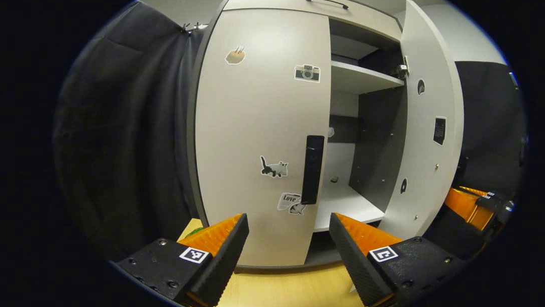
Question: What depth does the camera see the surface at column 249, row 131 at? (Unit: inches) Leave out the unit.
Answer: 10.8

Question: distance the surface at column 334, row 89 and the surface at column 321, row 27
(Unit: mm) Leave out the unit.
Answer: 283

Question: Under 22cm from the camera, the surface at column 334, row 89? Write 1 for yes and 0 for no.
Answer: 0

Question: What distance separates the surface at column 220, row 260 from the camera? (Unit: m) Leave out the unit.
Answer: 0.072

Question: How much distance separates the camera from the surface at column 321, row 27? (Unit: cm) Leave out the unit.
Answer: 22.5

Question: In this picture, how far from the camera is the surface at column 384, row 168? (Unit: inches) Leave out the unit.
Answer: 15.6

